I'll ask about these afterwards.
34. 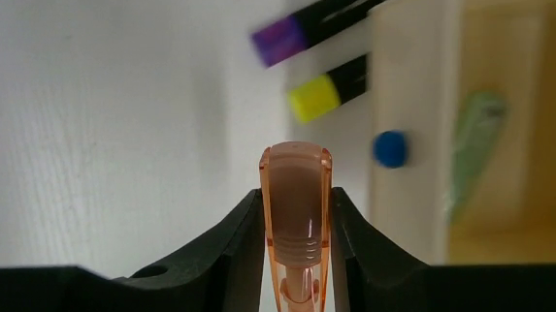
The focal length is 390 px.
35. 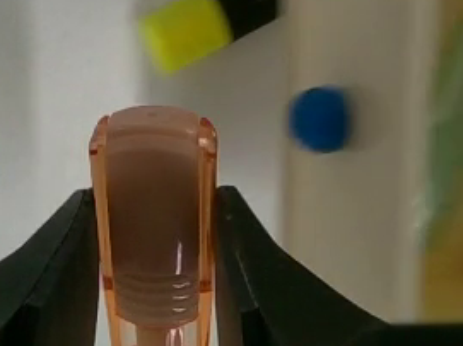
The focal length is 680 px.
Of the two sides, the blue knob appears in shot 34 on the right.
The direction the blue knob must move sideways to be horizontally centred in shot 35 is left.
